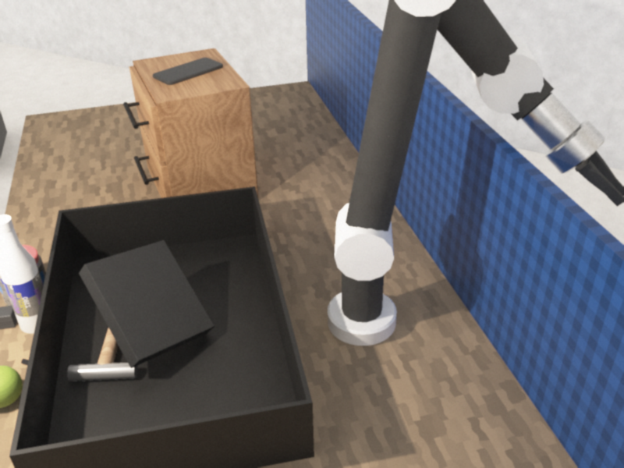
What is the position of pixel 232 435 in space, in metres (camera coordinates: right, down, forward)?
(-0.110, 0.280, 0.920)

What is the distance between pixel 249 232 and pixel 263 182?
0.234m

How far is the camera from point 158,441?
897 millimetres

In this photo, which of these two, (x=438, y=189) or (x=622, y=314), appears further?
(x=438, y=189)

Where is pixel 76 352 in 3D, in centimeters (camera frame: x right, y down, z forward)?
(-41.7, 20.9, 117.1)

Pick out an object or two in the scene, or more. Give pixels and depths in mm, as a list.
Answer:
- box [146, 302]: 1129 mm
- bottle [19, 276]: 1145 mm

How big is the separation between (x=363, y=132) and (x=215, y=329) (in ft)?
1.535

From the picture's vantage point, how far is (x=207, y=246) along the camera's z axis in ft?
4.670

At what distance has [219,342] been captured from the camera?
1184 millimetres

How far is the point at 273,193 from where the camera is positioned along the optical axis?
5.258 feet

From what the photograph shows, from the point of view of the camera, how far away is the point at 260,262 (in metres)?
1.374

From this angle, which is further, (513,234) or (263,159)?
(263,159)

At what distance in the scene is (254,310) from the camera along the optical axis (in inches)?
49.30

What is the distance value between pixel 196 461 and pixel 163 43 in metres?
3.653

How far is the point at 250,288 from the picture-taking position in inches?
51.41

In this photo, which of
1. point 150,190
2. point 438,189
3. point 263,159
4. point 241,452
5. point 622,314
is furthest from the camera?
point 263,159

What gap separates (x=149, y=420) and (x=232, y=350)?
0.628 ft

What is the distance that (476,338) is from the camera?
1182 mm
